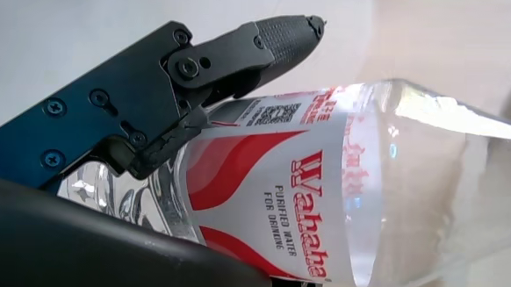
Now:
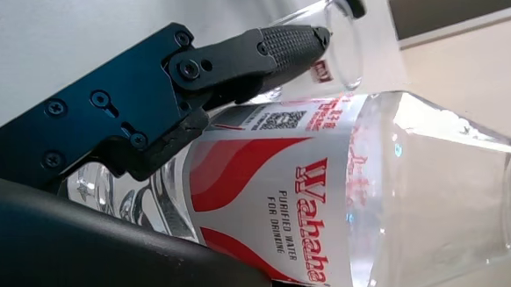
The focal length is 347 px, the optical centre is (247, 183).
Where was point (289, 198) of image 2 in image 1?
moved
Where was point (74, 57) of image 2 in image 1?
out of view
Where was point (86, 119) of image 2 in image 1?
on the gripper
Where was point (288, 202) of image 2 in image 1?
moved
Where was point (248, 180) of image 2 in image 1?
moved
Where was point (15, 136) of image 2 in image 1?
on the gripper
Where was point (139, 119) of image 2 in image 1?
moved
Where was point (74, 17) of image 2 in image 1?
out of view
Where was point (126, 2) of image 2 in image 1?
out of view
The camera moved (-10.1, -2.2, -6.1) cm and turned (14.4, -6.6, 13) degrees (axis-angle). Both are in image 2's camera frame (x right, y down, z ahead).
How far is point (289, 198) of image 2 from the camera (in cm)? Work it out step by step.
Same point in image 1: it moved, so can't triangulate
Depth by eye ≈ 8.6 cm
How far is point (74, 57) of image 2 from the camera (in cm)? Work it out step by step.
Same point in image 1: out of view, so can't triangulate
Depth by eye ≈ 18.7 cm
